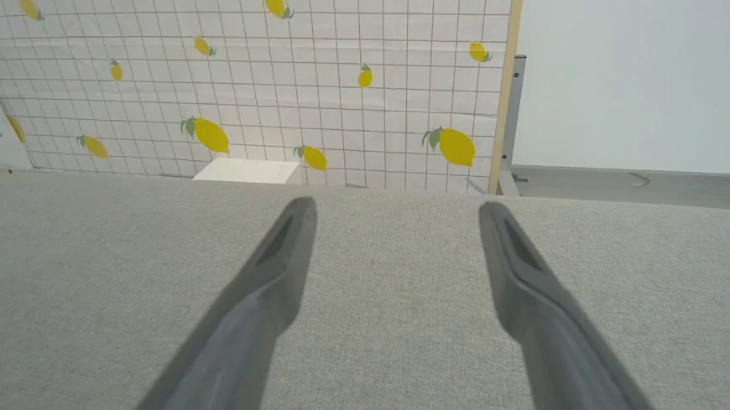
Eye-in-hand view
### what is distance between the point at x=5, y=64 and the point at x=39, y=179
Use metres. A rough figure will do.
0.77

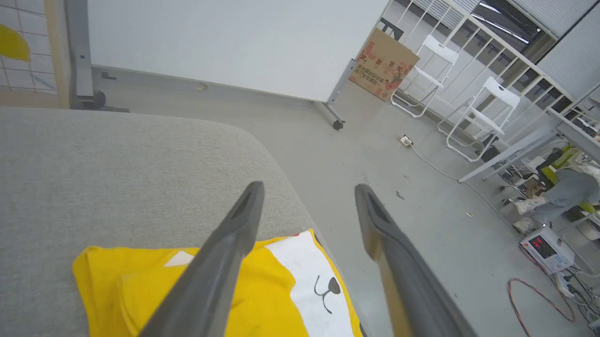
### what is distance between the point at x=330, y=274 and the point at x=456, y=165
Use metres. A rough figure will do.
2.24

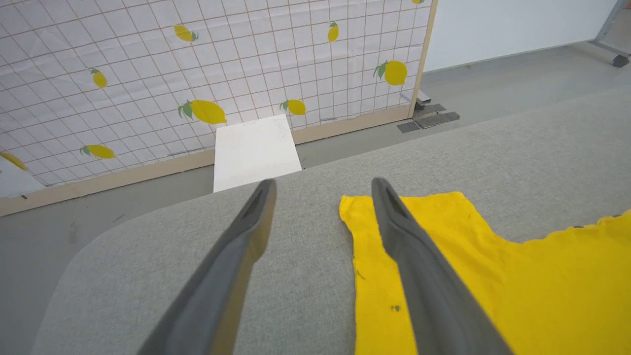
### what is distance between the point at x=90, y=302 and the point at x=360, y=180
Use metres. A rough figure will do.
0.31

